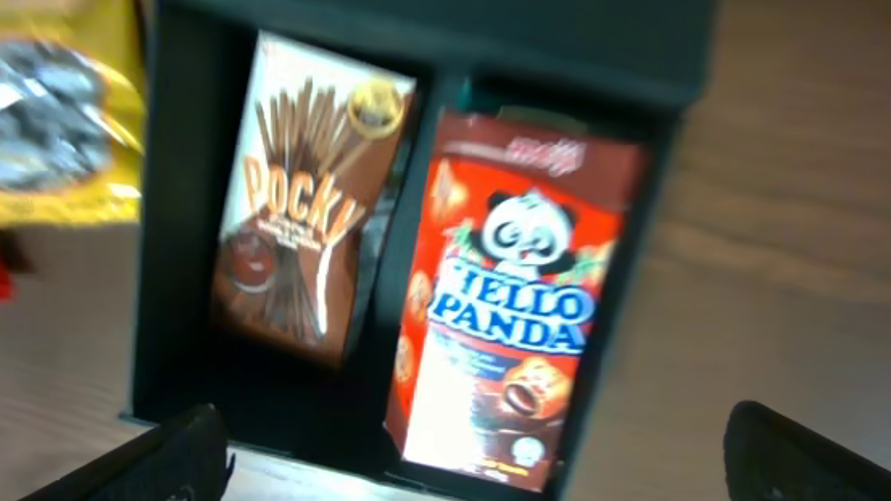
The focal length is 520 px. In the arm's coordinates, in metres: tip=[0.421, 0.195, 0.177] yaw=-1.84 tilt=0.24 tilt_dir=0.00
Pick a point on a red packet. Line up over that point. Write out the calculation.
Red packet: pixel (530, 187)
Spot straight below the gripper: (485, 292)
Gap right in the picture ≈ 0.015 m
Gap up in the picture ≈ 0.038 m
Picture right, in the arm's axes = (cos(yaw), sin(yaw)) = (cos(-1.84), sin(-1.84)) = (-0.266, -0.964)
Picture up, in the arm's axes = (-sin(yaw), cos(yaw)) = (0.964, -0.266)
Move = gap right * picture right + gap up * picture up = 0.015 * (-0.266, -0.964) + 0.038 * (0.964, -0.266) = (0.033, -0.025) m
New position = tip + move = (0.421, 0.195) + (0.033, -0.025) = (0.454, 0.170) m
Distance to move = sqrt(0.033^2 + (-0.025)^2) = 0.041 m
Lined up before the move (within 0.02 m)? 0.041 >= 0.02, so no
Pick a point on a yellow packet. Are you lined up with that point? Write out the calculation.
Yellow packet: pixel (50, 111)
Spot straight below the gripper: (485, 292)
Gap right in the picture ≈ -0.215 m
Gap up in the picture ≈ 0.069 m
Picture right, in the arm's axes = (cos(yaw), sin(yaw)) = (cos(-1.84), sin(-1.84)) = (-0.266, -0.964)
Picture up, in the arm's axes = (-sin(yaw), cos(yaw)) = (0.964, -0.266)
Move = gap right * picture right + gap up * picture up = -0.215 * (-0.266, -0.964) + 0.069 * (0.964, -0.266) = (0.124, 0.189) m
New position = tip + move = (0.421, 0.195) + (0.124, 0.189) = (0.545, 0.384) m
Distance to move = sqrt(0.124^2 + 0.189^2) = 0.226 m
Lined up (within 0.02 m)? 0.226 >= 0.02, so no
